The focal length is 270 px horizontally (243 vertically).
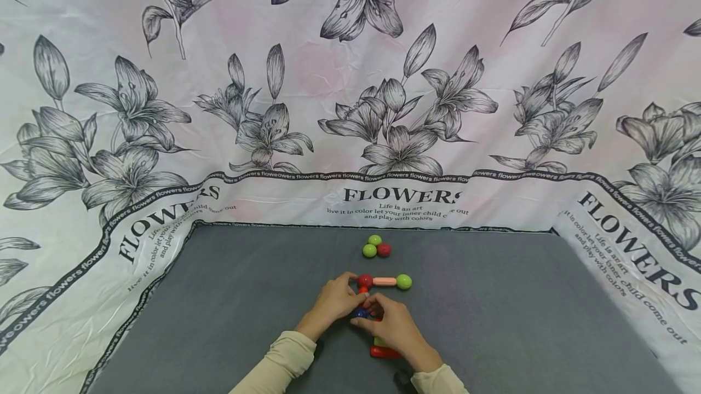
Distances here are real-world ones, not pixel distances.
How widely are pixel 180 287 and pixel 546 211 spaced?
0.926 m

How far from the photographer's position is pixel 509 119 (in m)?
0.529

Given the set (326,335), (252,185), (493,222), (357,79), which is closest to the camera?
(357,79)

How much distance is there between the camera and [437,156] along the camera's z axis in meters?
0.584

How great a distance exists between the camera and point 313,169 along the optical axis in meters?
0.608

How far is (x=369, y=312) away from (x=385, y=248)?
0.175 meters

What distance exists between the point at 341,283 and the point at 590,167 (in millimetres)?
634

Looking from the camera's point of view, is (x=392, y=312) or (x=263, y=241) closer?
(x=392, y=312)

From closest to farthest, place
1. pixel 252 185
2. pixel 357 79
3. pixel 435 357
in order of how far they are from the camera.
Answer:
pixel 435 357 → pixel 357 79 → pixel 252 185

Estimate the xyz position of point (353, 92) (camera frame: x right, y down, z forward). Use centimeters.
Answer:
(1.5, -21.4, 48.9)

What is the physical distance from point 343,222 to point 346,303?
0.953 ft

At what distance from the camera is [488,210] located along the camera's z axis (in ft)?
2.265

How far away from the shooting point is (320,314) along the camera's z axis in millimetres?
464

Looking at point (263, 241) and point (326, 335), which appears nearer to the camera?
point (326, 335)

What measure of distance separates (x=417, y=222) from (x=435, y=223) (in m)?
0.051

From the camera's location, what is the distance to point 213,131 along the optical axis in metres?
0.545

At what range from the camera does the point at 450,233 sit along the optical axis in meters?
0.733

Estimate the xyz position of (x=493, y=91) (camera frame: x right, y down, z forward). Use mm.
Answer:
(271, -214, 486)

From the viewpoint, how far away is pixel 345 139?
565 millimetres

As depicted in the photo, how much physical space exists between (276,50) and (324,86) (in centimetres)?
10.3

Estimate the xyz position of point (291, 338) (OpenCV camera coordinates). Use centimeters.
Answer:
(-8.6, 24.9, 42.5)

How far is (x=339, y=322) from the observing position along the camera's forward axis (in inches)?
21.29

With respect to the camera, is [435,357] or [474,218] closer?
[435,357]
